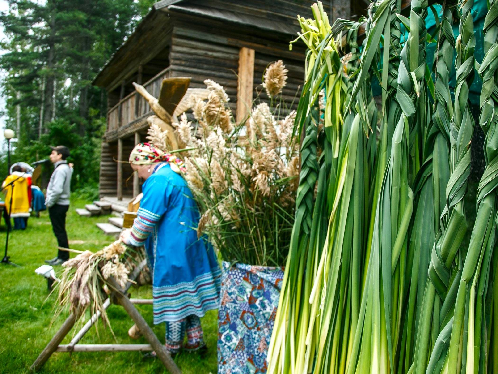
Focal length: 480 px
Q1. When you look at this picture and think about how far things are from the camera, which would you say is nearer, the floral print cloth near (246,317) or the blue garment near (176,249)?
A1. the floral print cloth

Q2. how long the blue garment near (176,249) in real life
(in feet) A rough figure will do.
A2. 4 feet

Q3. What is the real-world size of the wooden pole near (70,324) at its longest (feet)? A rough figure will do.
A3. 4 feet

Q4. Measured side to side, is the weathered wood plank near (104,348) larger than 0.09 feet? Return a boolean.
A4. true

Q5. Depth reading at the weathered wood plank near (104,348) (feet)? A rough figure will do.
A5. 11 feet

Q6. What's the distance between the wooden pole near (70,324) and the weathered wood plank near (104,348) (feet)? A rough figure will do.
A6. 1 foot

